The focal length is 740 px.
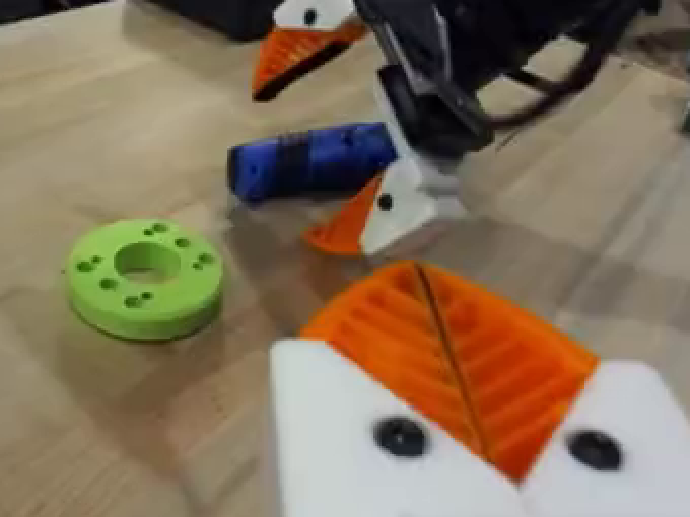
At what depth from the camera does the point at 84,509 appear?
299mm

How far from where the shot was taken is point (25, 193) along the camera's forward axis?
46.1 cm

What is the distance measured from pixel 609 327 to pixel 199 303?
0.263m

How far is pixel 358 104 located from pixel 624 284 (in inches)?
10.88

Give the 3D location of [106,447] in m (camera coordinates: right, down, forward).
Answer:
(-0.109, 0.086, 0.326)

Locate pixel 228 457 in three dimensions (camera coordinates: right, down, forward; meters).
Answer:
(-0.054, 0.093, 0.340)

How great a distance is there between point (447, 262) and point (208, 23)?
0.395 m

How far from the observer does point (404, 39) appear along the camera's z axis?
36.7 centimetres

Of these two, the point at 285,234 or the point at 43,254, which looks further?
the point at 285,234

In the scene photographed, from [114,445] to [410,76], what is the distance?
231 mm

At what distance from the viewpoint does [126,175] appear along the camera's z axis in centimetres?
50.3

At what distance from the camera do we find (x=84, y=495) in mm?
304

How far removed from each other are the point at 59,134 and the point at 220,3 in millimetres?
267

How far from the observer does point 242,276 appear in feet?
1.463

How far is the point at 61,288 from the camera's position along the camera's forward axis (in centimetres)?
40.0

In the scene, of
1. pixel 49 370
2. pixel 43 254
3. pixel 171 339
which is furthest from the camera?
pixel 43 254

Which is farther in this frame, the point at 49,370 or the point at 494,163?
the point at 494,163

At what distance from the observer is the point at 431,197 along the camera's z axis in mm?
406

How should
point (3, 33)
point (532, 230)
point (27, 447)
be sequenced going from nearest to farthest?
point (27, 447), point (532, 230), point (3, 33)

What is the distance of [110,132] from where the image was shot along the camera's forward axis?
545 millimetres

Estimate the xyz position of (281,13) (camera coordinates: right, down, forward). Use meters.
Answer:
(-0.041, -0.157, 0.473)

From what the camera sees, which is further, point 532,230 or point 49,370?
point 532,230

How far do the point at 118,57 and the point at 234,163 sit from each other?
230 millimetres
